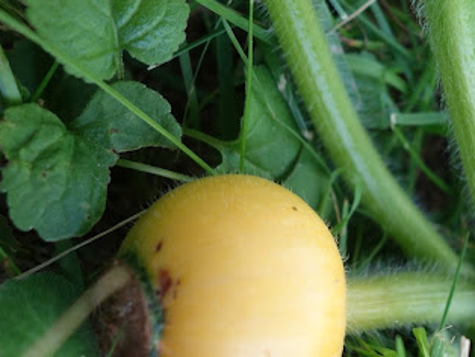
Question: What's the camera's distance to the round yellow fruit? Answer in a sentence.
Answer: Measured from the camera, the round yellow fruit is 180 mm away.

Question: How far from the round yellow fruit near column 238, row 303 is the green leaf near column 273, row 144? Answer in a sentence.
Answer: As the crow flies, the green leaf near column 273, row 144 to the round yellow fruit near column 238, row 303 is 52 mm.

